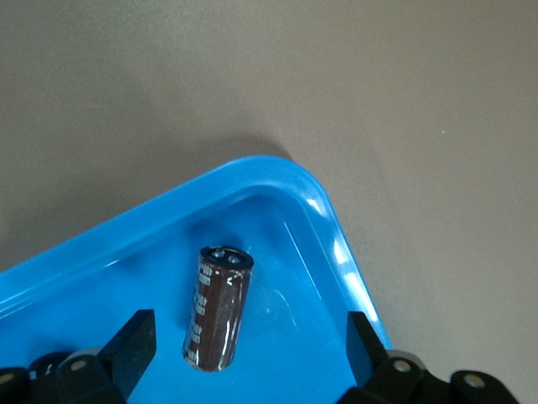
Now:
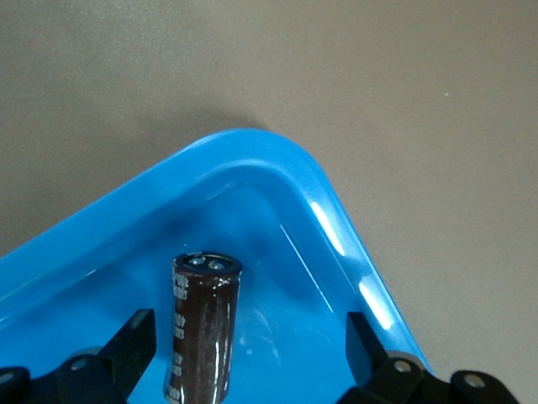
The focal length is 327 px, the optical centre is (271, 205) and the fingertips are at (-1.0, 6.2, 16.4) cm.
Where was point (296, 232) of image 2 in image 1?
[300, 238]
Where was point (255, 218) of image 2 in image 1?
[267, 222]
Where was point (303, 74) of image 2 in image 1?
[321, 105]
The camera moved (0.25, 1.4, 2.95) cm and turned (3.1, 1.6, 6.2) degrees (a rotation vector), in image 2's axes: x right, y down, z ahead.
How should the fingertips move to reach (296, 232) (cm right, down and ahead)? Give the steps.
In image 1: (300, 238)
Lens distortion: small
Corrected for the turn = (300, 238) rotated by (-3.1, -1.6, -6.2) degrees = (295, 253)
Parallax in y = 253 - 232 = 21 px
Pixels from centre = 253 - 205 = 48 px
Depth = (focal length * move down - pixels from centre * move ahead) / parallax = (327 * 1.4 - 48 * 2.95) / 21 = (457.8 - 141.6) / 21 = 316.2 / 21 = 15.1 cm
Right of the camera = (x - centre x) * depth / focal length = (296 - 271) * 15.1 / 327 = 1.2 cm
Down from the camera = (y - centre y) * depth / focal length = (232 - 205) * 15.1 / 327 = 1.2 cm
From the fingertips = (right, down, depth) - fingertips = (1.2, 1.2, 15.1) - (-1.0, 6.2, 16.4) = (2.2, -5.0, -1.3) cm
Is that point where the fingertips would close? no
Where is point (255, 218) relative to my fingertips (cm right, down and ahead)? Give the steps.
In image 1: (267, 222)
Lens distortion: small
Corrected for the turn = (267, 222) rotated by (-3.1, -1.6, -6.2) degrees = (261, 241)
Parallax in y = 241 - 218 = 23 px
Pixels from centre = 241 - 205 = 36 px
Depth = (focal length * move down - pixels from centre * move ahead) / parallax = (327 * 1.4 - 36 * 2.95) / 23 = (457.8 - 106.2) / 23 = 351.6 / 23 = 15.3 cm
Right of the camera = (x - centre x) * depth / focal length = (255 - 271) * 15.3 / 327 = -0.7 cm
Down from the camera = (y - centre y) * depth / focal length = (218 - 205) * 15.3 / 327 = 0.6 cm
From the fingertips = (right, down, depth) - fingertips = (-0.7, 0.6, 15.3) - (-1.0, 6.2, 16.4) = (0.3, -5.6, -1.1) cm
Is that point where the fingertips would close? no
